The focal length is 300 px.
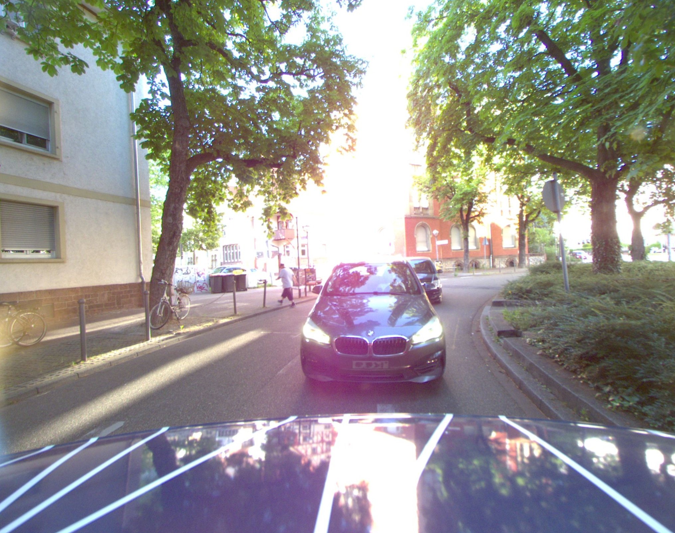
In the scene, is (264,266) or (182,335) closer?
(182,335)

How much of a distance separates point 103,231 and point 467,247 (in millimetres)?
24481

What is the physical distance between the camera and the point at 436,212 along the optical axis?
2817cm

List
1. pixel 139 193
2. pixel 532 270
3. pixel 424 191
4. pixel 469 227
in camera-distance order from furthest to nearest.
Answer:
1. pixel 469 227
2. pixel 424 191
3. pixel 532 270
4. pixel 139 193

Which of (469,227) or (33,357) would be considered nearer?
(33,357)

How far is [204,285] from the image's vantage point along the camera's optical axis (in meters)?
18.2

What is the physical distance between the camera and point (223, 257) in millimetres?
47946

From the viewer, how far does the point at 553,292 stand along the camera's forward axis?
805cm

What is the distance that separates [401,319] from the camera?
12.2 ft

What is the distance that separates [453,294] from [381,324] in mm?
10536

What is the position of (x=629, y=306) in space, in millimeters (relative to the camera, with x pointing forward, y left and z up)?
(3832, -3843, -532)

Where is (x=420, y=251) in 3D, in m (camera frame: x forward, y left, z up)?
(27.34, -7.72, 1.35)

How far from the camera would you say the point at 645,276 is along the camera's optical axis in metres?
9.60

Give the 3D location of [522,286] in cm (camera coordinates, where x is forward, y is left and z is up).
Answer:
(950, -599, -65)

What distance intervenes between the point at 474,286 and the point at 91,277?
52.5 ft

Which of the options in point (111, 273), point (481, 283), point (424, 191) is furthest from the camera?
point (424, 191)

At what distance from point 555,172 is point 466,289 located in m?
6.09

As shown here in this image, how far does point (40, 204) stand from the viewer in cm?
875

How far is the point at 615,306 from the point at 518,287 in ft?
18.5

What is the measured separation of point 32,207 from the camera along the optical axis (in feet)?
28.1

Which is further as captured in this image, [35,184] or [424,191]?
[424,191]

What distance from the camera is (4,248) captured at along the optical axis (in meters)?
8.15

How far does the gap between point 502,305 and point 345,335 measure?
6526 mm
